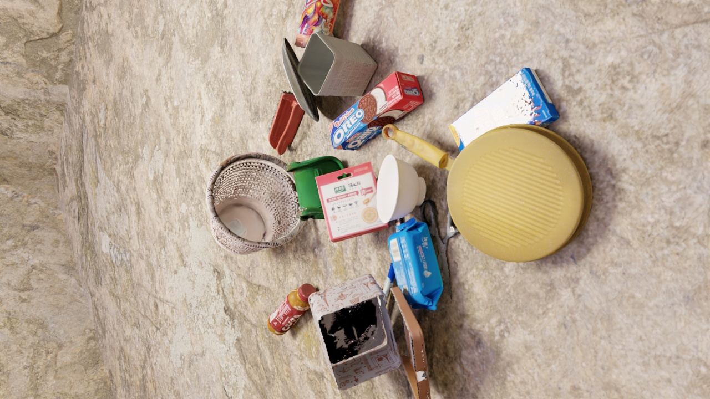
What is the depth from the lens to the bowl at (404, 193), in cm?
88.3
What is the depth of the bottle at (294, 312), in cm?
118.7
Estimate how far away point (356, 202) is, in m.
0.95
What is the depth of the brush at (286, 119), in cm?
115.5
